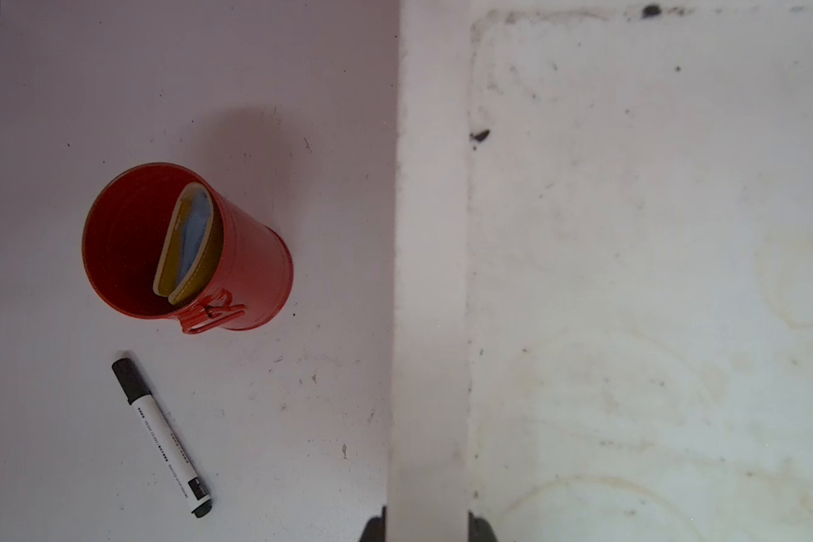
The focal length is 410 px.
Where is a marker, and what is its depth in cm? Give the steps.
Location: (131, 381)
Opposite edges: (118, 359), (206, 513)
Size in pixels = sqrt((206 - 118)**2 + (513 - 359)**2) = 177 px
Actual size ~ 14.8 cm
Depth = focal length * actual size / size in pixels = 410 * 14.8 / 177 = 34.3 cm
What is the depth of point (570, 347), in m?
0.110
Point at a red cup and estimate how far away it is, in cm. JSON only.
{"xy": [242, 296], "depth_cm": 29.4}
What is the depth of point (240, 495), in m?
0.350
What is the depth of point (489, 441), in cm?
10.9
